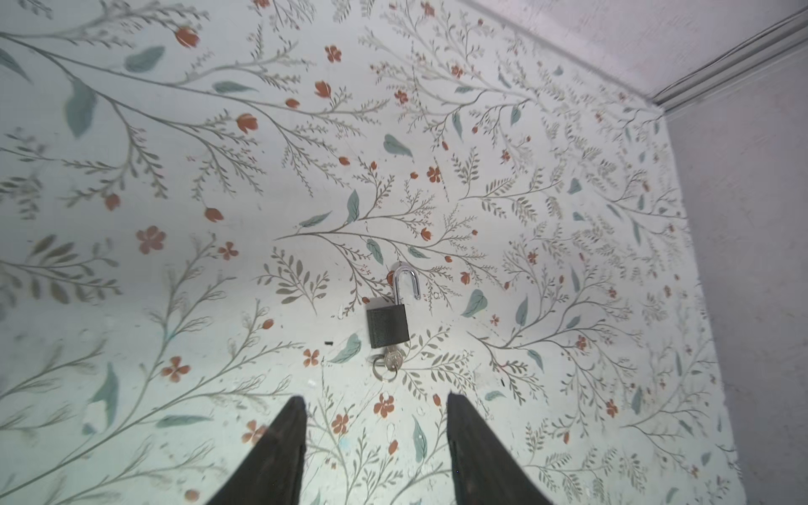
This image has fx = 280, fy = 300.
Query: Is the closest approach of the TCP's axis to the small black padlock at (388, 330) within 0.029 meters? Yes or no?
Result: No
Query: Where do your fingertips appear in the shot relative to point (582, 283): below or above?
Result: Below.
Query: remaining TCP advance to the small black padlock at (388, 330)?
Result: Approximately 11.5 centimeters.
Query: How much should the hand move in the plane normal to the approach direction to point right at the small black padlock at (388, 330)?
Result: 0.8 centimeters to the right / 6.8 centimeters down.
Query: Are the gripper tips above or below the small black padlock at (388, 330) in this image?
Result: Below.
